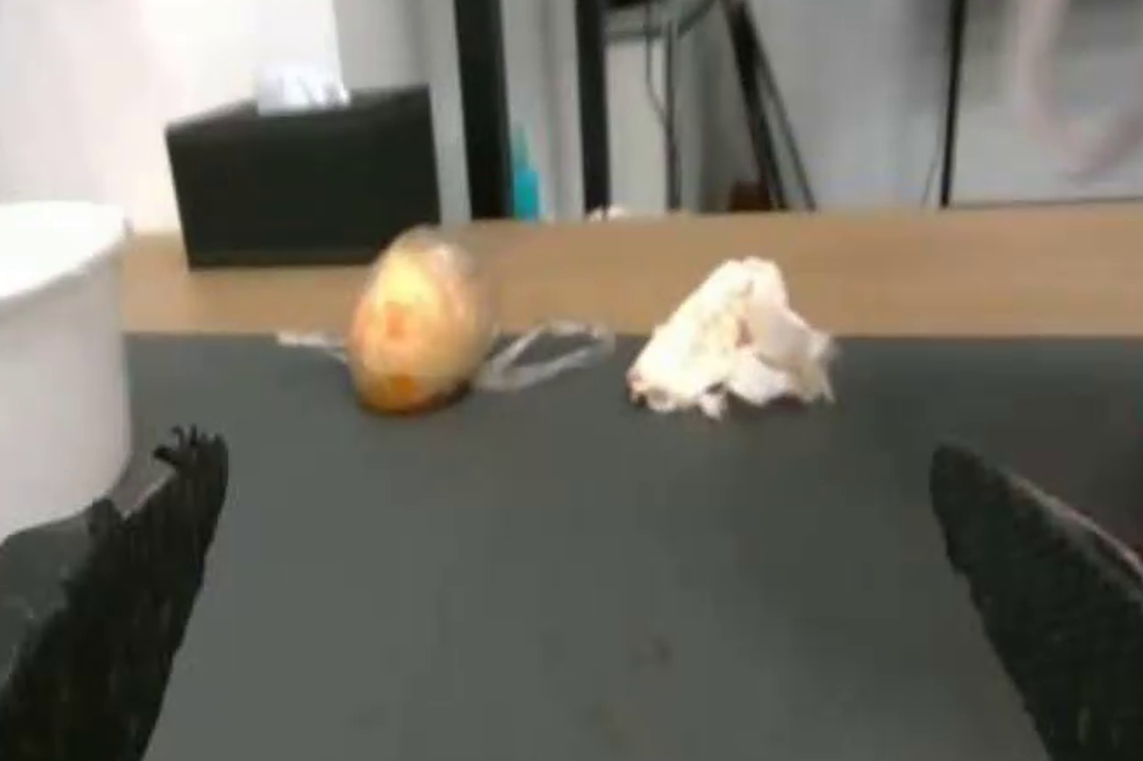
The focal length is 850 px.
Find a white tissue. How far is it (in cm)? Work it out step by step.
Pixel: (734, 340)
Edges: (643, 351), (809, 325)
Size in the image = √((809 − 643)² + (351 − 325)²) = 168 px
True size ≈ 8.2 cm
Depth = focal length × true size ÷ size in the image = 850 × 8.2 ÷ 168 = 41.5 cm
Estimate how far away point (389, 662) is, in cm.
29.8
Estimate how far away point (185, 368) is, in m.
0.56
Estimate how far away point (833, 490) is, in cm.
35.1
